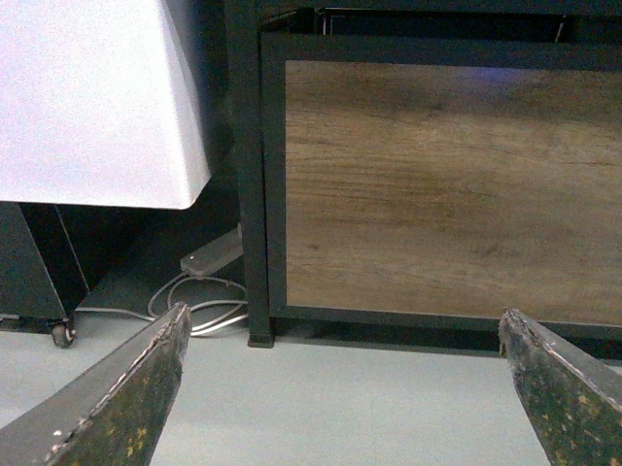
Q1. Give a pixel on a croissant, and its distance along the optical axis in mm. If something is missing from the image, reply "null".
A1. null

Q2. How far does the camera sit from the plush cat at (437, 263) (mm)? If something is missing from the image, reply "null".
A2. null

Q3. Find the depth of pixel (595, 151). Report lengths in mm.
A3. The camera is 477 mm from pixel (595, 151).

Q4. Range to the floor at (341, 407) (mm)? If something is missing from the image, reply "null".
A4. The camera is 655 mm from the floor at (341, 407).

